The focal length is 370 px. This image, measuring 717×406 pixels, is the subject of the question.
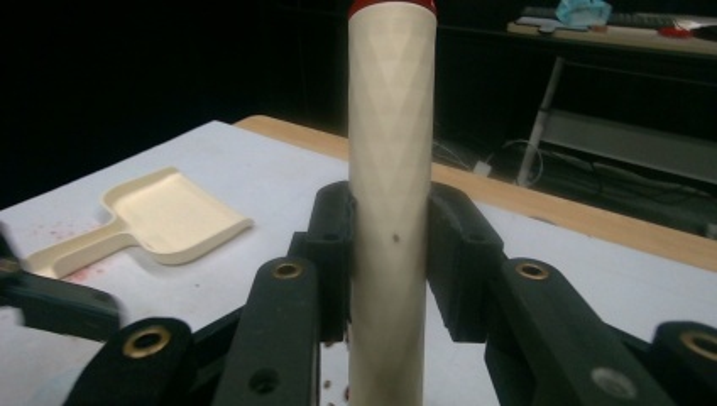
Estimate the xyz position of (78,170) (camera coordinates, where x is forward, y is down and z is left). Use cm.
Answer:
(84.1, -7.5, 64.4)

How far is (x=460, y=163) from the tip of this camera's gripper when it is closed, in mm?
1862

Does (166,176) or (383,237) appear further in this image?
(166,176)

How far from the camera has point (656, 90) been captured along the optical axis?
1.309 m

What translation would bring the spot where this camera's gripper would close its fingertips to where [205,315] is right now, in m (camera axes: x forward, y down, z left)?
(0.198, 0.089, 0.138)

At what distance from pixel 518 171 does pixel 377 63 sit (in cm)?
180.9

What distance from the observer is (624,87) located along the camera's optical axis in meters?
1.354

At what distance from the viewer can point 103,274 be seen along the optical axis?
347 millimetres

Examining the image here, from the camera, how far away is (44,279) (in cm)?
14.4

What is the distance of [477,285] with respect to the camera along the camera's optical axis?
0.078m

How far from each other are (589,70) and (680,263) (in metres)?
1.291

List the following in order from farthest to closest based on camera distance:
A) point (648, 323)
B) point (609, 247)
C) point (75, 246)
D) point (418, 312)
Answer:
point (609, 247) > point (75, 246) > point (648, 323) > point (418, 312)

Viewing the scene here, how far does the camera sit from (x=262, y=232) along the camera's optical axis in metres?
0.401

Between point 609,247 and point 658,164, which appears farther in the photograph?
point 658,164

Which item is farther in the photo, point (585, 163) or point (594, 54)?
point (585, 163)

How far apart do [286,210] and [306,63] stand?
3.823 ft

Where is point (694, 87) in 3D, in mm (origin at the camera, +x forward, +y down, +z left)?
(1251, -396, -1151)

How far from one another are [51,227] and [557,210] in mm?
595

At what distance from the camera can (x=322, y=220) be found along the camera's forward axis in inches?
3.35

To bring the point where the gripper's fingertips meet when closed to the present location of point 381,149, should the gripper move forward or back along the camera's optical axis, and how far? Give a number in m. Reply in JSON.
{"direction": "back", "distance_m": 0.020}

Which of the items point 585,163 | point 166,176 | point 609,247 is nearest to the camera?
point 609,247

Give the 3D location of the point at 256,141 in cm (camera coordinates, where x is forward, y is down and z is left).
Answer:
(58.0, -9.7, 16.0)

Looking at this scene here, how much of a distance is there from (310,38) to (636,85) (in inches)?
47.91

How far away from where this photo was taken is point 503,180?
178.0 cm

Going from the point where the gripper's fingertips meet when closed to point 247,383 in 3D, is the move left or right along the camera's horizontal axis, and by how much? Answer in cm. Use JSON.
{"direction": "left", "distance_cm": 2.3}

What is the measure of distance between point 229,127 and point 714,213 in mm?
2011

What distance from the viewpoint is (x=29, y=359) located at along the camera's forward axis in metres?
0.277
